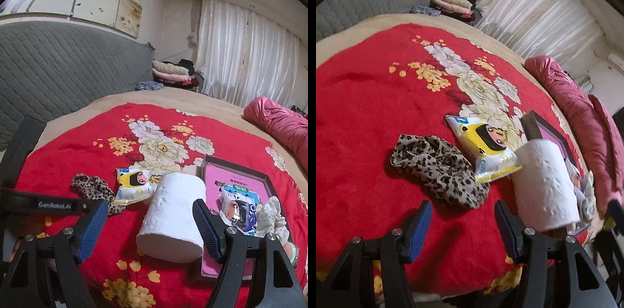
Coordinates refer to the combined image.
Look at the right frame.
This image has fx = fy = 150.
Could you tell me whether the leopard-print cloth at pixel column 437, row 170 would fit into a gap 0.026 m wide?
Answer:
Nope.
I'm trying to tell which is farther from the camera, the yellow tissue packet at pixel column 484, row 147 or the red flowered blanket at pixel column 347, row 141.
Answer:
The yellow tissue packet.
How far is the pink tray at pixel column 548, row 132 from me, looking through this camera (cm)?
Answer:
38.3 cm.
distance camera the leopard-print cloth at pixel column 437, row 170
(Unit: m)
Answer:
0.135 m.
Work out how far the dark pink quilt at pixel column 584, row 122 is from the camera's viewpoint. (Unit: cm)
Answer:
66.4 cm.
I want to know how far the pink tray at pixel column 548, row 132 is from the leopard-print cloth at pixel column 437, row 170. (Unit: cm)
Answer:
39.0 cm.
